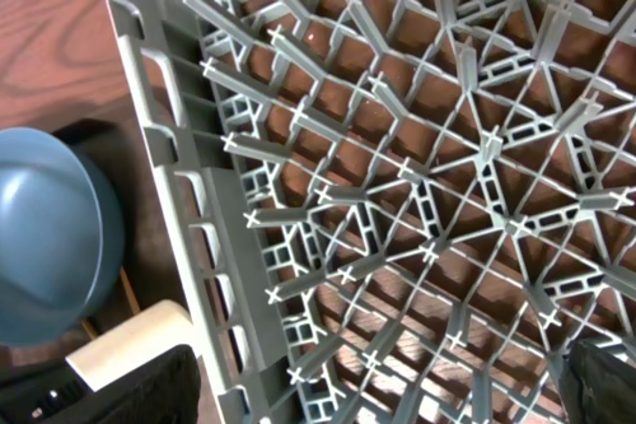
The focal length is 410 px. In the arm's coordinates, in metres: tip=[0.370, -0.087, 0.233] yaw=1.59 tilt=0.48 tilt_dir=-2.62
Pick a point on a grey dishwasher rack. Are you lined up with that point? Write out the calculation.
Grey dishwasher rack: pixel (480, 191)
Where the gripper would land: (449, 270)
Offset right in the picture ≈ 0.023 m
Offset up in the picture ≈ 0.061 m
Picture right, in the arm's axes = (cos(yaw), sin(yaw)) = (cos(1.59), sin(1.59)) = (-0.019, 1.000)
Picture up, in the arm's axes = (-sin(yaw), cos(yaw)) = (-1.000, -0.019)
Move = offset right × picture right + offset up × picture up = 0.023 × (-0.019, 1.000) + 0.061 × (-1.000, -0.019) = (-0.061, 0.022) m
Target = tip + move = (0.370, -0.087) + (-0.061, 0.022) = (0.309, -0.065) m
Length of the move = √((-0.061)² + 0.022²) = 0.065 m
Lined up (within 0.02 m)? 0.065 ≥ 0.02, so no
